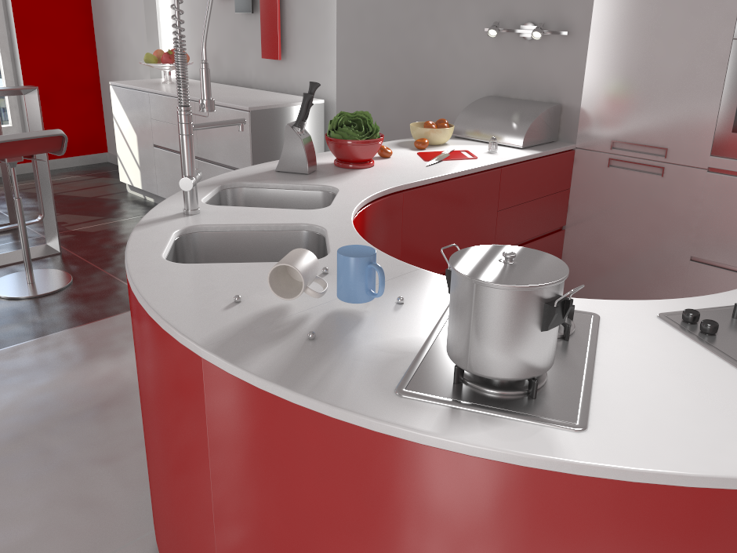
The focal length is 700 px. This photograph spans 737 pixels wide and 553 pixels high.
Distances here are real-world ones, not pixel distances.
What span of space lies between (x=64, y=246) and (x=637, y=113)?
343cm

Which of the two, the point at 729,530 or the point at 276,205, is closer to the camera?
the point at 729,530

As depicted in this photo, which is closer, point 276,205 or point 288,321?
point 288,321

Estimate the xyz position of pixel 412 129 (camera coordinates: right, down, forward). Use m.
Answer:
(0.20, -0.66, 3.13)

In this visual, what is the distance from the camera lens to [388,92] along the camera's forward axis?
398 centimetres

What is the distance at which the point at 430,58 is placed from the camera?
3.71 m

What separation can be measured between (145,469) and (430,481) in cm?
157

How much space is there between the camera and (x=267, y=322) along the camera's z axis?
136 centimetres

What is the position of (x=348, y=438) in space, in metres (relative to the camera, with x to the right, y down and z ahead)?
(-0.03, 0.25, 1.09)

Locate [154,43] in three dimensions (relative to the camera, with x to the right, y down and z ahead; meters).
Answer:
(-1.78, -1.94, 5.76)

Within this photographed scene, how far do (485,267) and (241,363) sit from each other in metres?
0.45

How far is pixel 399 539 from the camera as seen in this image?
3.64 feet

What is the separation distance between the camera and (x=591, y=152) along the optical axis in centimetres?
320

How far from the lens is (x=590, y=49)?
3.08 m

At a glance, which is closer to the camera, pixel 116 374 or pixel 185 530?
pixel 185 530

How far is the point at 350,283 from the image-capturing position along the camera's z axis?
1.39 metres

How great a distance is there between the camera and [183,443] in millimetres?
1422

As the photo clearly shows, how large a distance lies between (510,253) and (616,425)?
0.30m

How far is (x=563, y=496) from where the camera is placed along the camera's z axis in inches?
38.9

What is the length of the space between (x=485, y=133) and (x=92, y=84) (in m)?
4.61

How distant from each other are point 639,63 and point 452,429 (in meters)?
2.45

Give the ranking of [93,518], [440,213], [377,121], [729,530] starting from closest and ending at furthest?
[729,530] → [93,518] → [440,213] → [377,121]

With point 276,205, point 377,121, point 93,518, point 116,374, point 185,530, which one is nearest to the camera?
point 185,530
